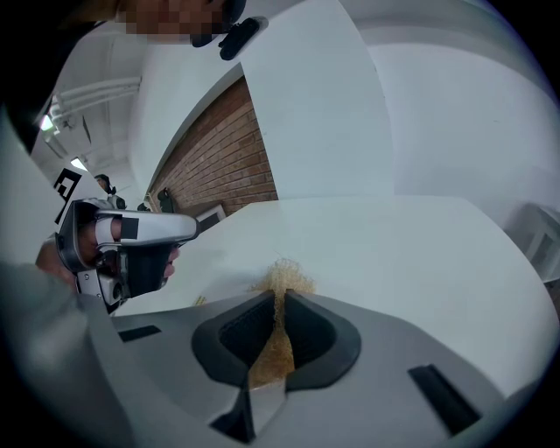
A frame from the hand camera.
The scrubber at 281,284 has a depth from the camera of 11.1 cm.
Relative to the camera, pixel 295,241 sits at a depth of 25.5 cm.
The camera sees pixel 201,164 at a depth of 97.9 cm.
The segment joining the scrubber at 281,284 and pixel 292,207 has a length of 32.2 cm.
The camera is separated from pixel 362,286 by 13.8 cm.
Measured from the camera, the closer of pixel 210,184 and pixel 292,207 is pixel 292,207.
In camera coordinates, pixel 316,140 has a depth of 34.9 cm.
